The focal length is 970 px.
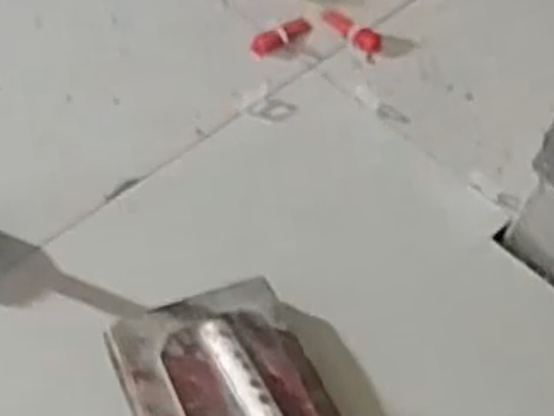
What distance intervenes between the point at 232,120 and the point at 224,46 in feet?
0.353

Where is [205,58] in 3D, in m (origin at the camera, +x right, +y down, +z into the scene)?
(-0.083, -0.171, 1.118)

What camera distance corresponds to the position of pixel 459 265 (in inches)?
37.42

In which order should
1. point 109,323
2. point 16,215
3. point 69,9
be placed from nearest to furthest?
point 109,323 → point 16,215 → point 69,9

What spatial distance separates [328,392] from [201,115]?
373mm

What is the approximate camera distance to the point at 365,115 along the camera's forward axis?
42.94 inches

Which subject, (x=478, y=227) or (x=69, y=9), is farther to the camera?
(x=69, y=9)

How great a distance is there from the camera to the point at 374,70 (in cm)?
114.1

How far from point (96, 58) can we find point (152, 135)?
13.3 centimetres

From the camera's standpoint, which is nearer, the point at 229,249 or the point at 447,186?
the point at 229,249

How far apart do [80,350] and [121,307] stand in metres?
0.055

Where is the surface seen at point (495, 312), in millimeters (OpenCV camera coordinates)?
(200, 98, 924)

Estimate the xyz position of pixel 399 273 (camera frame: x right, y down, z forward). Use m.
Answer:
(0.115, 0.063, 0.938)

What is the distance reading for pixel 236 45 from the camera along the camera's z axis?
1133 millimetres

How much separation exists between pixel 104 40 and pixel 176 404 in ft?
1.665

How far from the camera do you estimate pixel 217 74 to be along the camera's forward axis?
3.631 feet

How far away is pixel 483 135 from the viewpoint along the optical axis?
3.612 ft

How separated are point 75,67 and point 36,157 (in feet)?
0.475

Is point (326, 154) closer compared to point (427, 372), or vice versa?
point (427, 372)

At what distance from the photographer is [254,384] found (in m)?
0.786

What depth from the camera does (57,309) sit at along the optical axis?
88.5 centimetres

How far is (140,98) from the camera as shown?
1.080 m

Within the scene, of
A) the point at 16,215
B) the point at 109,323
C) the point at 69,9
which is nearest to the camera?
the point at 109,323
